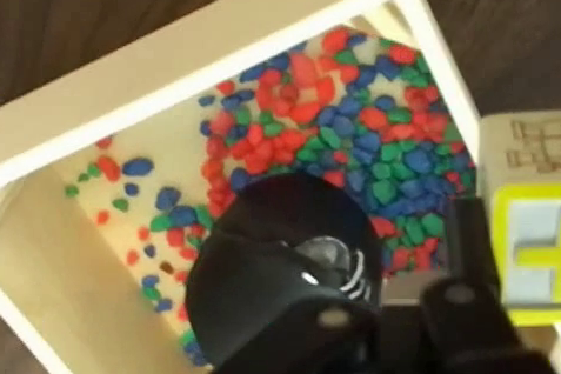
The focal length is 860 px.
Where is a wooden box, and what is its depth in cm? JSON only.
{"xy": [31, 209], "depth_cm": 24.4}
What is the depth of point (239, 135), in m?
0.26
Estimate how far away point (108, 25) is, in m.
0.25
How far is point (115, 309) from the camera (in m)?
0.27
